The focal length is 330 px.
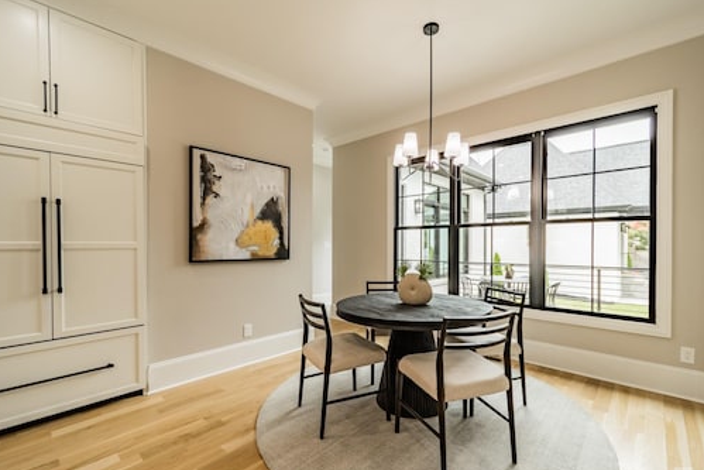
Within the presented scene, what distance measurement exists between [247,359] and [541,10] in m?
3.83

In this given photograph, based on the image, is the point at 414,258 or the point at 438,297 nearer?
the point at 438,297

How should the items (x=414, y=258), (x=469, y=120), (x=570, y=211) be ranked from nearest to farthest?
(x=570, y=211) < (x=469, y=120) < (x=414, y=258)

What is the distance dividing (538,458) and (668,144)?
2.54m

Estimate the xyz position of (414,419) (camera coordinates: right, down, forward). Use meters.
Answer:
(0.42, 1.24, 2.17)

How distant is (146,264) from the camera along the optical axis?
273 cm

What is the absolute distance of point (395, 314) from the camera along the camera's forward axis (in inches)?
80.9

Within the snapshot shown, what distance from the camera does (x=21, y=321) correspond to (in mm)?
2216

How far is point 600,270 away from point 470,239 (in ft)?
4.43

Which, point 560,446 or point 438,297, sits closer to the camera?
point 560,446

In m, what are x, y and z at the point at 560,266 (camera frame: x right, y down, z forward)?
(2.09, 0.31, 3.20)

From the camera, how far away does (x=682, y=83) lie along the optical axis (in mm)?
2483

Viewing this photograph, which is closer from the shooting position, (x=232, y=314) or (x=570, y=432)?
(x=570, y=432)

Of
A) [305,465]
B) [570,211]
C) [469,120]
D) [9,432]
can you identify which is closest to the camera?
[305,465]

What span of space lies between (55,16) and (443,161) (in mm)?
3222

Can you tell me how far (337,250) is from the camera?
5297 millimetres

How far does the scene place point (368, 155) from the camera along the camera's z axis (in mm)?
4884

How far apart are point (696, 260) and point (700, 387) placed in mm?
942

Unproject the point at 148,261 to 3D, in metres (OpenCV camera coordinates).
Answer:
(-1.61, 0.22, 2.76)

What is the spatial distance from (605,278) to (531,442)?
1.85 m

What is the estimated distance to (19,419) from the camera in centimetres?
220

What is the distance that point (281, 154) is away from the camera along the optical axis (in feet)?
12.1

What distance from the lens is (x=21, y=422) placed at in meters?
2.20
